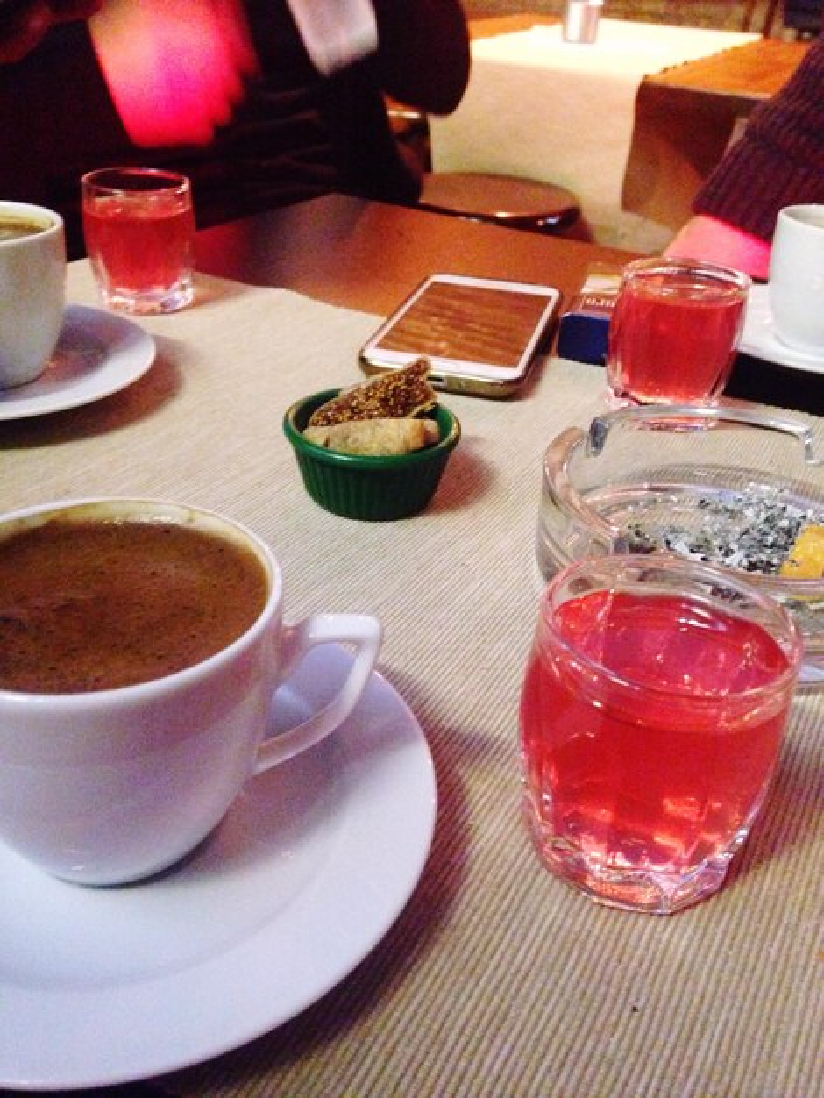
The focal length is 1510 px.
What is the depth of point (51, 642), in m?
0.398
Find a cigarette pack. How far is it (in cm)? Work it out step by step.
Pixel: (589, 316)
Endpoints: (575, 360), (607, 265)
Span in pixels = √((607 - 575)² + (360 - 265)²) = 100 px
Actual span ≈ 4.4 cm
Depth = focal length × actual span / span in pixels = 1510 × 4.4 / 100 = 66.4 cm
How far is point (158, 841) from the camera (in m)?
0.399
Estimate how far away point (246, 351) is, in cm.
66.2
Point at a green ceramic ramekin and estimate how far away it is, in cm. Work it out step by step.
Pixel: (369, 474)
Endpoints: (295, 455), (439, 479)
Span in pixels = √((439 - 295)² + (479 - 455)²) = 146 px
Actual span ≈ 5.2 cm
Depth = focal length × actual span / span in pixels = 1510 × 5.2 / 146 = 53.8 cm
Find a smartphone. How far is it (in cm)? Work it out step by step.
Pixel: (467, 332)
Endpoints: (362, 348), (551, 323)
Span in pixels = √((551 - 362)² + (348 - 323)²) = 191 px
Actual span ≈ 8.2 cm
Depth = focal length × actual span / span in pixels = 1510 × 8.2 / 191 = 64.8 cm
